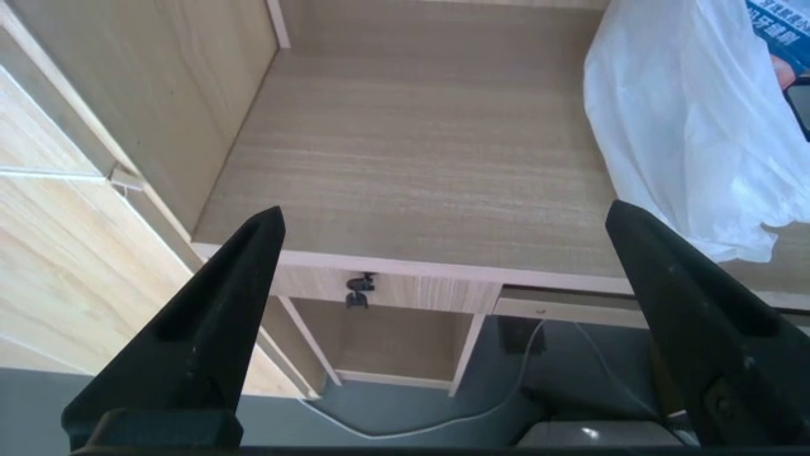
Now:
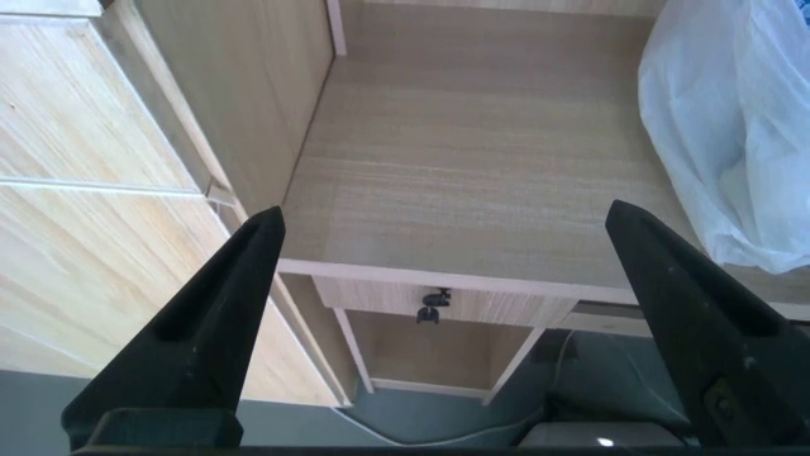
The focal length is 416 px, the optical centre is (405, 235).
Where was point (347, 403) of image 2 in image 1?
[314, 395]
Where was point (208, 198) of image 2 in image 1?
[111, 181]
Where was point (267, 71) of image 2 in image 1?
[185, 61]
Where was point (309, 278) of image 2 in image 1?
hidden
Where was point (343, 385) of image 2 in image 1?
[307, 377]
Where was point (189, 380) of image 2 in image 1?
on the gripper
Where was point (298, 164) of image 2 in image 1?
[231, 153]
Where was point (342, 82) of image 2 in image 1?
[283, 74]
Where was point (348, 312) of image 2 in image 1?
[293, 300]
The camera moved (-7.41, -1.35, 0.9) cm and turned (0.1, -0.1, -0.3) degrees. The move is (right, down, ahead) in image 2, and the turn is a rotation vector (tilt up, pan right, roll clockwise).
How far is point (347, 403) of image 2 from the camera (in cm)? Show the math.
Match in image 1: (314, 395)
Lens distortion: small
Without the rotation = (314, 395) rotated by (-0.1, 0.1, 0.3) degrees = (314, 395)
Disparity in x = 314 - 347 = -33 px
Pixels from centre = 314 - 405 = -91 px
Depth = (focal length · move right - pixels from centre · move ahead) / disparity = (416 · (-7.41) - (-91) · 0.9) / (-33) = (-3082.56 - (-81.9)) / (-33) = -3000.66 / (-33) = 90.9 cm
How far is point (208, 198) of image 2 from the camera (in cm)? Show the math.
Match in image 1: (111, 181)
Lens distortion: small
Without the rotation = (111, 181) rotated by (-0.1, 0.1, 0.3) degrees = (112, 180)
Disparity in x = 112 - 208 = -96 px
Pixels from centre = 112 - 405 = -293 px
Depth = (focal length · move right - pixels from centre · move ahead) / disparity = (416 · (-7.41) - (-293) · 0.9) / (-96) = (-3082.56 - (-263.7)) / (-96) = -2818.86 / (-96) = 29.4 cm
